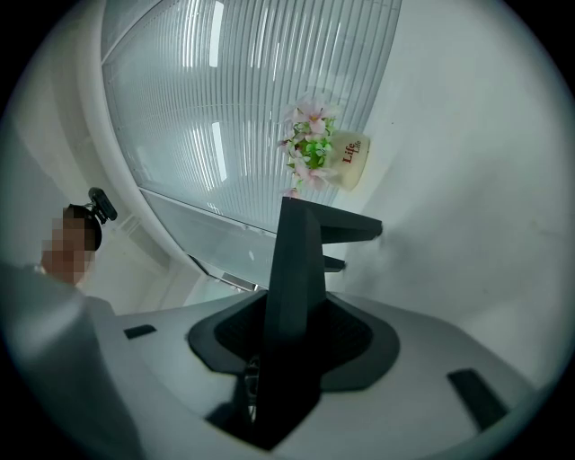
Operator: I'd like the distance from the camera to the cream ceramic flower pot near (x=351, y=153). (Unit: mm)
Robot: 221 mm
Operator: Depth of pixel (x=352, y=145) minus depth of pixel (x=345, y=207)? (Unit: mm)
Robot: -91 mm
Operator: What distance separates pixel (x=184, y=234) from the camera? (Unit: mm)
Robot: 1161 mm
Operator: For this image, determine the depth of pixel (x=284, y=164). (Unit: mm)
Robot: 448 mm
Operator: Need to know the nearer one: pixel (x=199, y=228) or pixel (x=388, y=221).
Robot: Pixel (x=388, y=221)
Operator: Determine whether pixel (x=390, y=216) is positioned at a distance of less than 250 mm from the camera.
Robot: Yes
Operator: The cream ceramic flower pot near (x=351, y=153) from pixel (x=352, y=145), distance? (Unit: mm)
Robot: 16 mm
